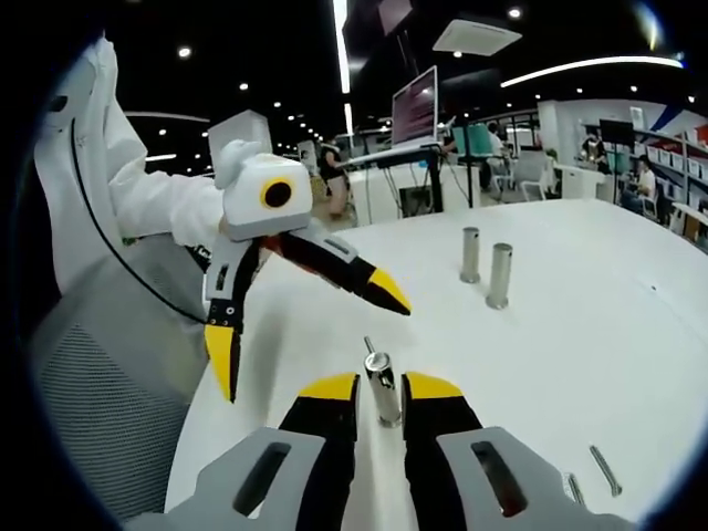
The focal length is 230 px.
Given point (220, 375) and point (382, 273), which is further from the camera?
point (382, 273)

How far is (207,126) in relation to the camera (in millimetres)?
2872

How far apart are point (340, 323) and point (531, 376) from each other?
7.46 inches

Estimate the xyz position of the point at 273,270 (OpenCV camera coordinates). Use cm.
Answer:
(-17.6, -0.1, 40.6)

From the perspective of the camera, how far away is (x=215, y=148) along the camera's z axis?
309.8 centimetres

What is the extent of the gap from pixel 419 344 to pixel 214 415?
196 mm

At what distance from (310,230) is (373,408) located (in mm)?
163

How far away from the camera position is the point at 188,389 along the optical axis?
179 mm

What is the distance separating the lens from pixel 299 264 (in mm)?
230

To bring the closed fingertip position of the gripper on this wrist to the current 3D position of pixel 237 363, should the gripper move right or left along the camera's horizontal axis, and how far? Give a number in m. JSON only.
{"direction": "left", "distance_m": 0.089}

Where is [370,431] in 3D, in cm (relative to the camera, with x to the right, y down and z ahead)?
(0.0, 10.6, 12.9)

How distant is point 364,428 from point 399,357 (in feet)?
0.23

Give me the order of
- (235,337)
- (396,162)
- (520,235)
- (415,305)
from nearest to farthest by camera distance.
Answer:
(235,337)
(415,305)
(520,235)
(396,162)

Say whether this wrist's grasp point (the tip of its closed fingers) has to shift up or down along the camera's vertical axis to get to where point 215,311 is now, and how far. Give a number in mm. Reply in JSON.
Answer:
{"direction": "up", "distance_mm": 35}

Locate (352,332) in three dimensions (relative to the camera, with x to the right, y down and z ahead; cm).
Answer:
(-1.7, 6.0, 22.7)

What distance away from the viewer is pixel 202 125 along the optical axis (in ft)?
9.06

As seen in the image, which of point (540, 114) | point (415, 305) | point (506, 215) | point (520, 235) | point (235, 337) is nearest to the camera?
point (235, 337)

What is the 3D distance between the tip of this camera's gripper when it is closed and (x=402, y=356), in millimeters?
66

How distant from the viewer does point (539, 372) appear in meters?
0.14

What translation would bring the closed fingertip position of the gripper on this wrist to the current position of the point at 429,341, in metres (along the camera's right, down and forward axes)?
(0.049, 0.000, 0.072)

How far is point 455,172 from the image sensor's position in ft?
5.71

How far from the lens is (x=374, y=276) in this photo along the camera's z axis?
0.681 ft

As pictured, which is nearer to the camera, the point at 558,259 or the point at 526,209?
the point at 558,259

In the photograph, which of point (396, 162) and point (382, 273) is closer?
point (382, 273)

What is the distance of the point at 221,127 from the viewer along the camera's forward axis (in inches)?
116.66

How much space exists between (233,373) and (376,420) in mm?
97

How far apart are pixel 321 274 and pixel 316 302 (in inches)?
2.99
